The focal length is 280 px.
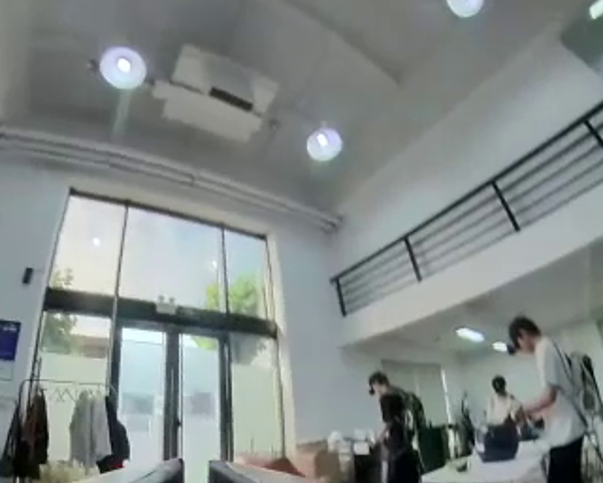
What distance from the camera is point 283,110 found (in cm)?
496.3

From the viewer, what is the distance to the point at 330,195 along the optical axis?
6.275 meters

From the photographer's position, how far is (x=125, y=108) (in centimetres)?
351.6

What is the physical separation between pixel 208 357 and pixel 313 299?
217.9 cm

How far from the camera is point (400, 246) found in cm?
481.0

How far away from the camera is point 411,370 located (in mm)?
6027

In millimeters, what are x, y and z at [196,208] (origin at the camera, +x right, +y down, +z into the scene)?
(-1653, -593, 4562)

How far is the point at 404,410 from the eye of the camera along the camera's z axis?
2801 mm

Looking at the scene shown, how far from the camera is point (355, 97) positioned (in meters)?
5.040

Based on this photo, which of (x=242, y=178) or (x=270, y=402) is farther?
(x=242, y=178)

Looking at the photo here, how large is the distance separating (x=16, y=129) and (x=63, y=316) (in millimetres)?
2716

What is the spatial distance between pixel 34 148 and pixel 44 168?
35.6 centimetres

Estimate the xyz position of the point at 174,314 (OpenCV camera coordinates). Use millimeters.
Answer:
(-1672, 929, 3473)

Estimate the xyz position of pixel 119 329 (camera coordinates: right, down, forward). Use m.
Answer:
(-2.200, 1.004, 2.900)

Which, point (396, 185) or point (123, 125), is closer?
point (123, 125)

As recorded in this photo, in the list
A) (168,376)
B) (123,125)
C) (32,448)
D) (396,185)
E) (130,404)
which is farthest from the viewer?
(396,185)

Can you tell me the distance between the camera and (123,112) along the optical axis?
3543 millimetres

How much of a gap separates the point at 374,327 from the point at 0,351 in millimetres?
5081

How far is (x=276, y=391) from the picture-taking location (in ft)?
12.897

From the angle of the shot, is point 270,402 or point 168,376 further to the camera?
point 270,402

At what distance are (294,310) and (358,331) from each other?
1126 mm

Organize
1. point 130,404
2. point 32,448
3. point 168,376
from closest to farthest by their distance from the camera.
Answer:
point 32,448 < point 130,404 < point 168,376

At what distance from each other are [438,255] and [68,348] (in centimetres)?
506.0
